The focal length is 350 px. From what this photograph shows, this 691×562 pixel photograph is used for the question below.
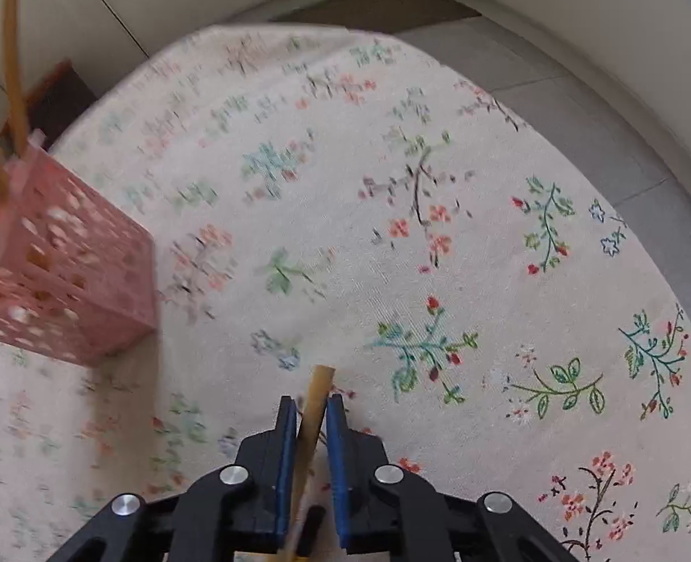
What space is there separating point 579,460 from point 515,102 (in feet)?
2.005

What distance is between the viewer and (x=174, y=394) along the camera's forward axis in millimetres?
146

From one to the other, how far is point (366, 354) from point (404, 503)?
0.242ft

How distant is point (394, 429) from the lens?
0.121m

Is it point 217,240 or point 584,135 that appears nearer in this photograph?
point 217,240

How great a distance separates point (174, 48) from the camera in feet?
0.965

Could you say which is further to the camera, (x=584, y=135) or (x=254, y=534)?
(x=584, y=135)

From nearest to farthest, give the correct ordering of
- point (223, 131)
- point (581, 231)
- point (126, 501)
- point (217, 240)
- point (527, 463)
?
point (126, 501) → point (527, 463) → point (581, 231) → point (217, 240) → point (223, 131)

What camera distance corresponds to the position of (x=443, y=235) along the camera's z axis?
14.9cm

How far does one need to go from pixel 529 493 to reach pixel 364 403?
0.075 m

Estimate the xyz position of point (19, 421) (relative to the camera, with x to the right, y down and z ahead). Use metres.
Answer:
(-0.247, 0.099, 0.163)

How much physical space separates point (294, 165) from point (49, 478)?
25.4cm

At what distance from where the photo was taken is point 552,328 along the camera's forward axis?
123mm

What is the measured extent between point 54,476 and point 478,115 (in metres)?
0.341

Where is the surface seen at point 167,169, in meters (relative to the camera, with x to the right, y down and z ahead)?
(-0.122, -0.082, 0.216)

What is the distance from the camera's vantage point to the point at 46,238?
10.2 cm

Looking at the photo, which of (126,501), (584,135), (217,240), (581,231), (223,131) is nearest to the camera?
(126,501)

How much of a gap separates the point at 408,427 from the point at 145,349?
13.6 centimetres

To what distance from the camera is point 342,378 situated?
0.133 meters

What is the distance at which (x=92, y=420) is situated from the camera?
5.91 inches

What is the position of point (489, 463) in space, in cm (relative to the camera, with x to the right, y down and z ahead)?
(5.4, 6.4, 10.8)

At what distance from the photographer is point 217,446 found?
0.131 meters

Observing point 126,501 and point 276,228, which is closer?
point 126,501
